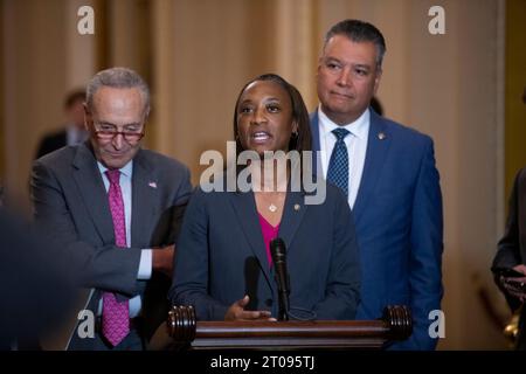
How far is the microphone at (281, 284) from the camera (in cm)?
423.2
